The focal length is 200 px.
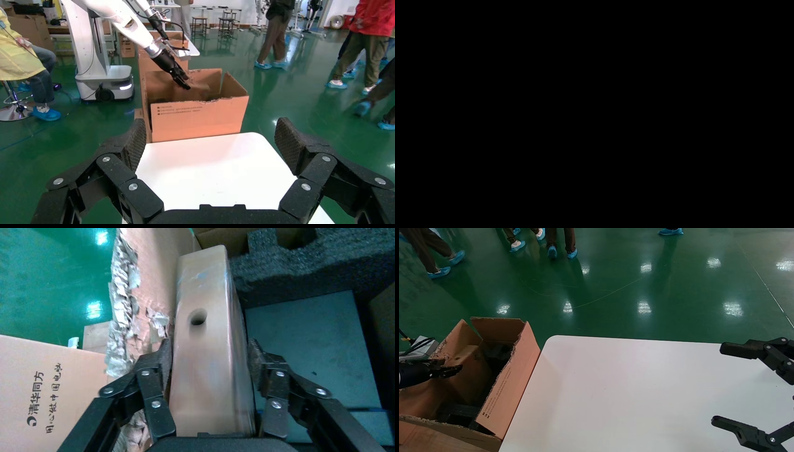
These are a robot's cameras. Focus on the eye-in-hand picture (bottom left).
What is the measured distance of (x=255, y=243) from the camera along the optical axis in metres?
0.264

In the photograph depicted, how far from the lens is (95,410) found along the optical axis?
0.093m

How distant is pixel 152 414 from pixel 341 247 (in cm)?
26.3

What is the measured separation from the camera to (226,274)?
18.6 centimetres

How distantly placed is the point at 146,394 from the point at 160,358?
38 mm

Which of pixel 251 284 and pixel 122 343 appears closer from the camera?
pixel 122 343

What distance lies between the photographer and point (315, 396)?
0.330ft

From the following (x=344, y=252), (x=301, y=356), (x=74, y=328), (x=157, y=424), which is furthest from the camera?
(x=74, y=328)

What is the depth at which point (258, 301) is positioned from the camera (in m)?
0.316

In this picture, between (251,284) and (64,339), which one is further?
(64,339)

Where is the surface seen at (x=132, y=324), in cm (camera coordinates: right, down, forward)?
(-4.2, -1.2, 13.1)

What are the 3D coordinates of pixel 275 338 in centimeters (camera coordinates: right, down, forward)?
(12.3, -0.6, 32.2)

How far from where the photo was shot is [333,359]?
0.956 feet

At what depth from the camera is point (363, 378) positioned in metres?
0.276

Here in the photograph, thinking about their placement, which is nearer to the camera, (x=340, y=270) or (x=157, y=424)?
(x=157, y=424)

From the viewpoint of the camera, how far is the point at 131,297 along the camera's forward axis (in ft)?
0.436

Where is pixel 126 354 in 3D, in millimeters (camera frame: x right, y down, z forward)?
(-44, 7, 126)

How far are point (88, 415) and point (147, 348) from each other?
64 millimetres

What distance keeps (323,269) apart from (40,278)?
1.525 meters

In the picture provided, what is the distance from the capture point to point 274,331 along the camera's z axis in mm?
324

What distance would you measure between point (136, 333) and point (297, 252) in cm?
23.0

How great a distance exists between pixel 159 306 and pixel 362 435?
0.146m

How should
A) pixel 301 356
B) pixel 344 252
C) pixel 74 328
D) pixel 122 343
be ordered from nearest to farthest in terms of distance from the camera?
1. pixel 122 343
2. pixel 344 252
3. pixel 301 356
4. pixel 74 328
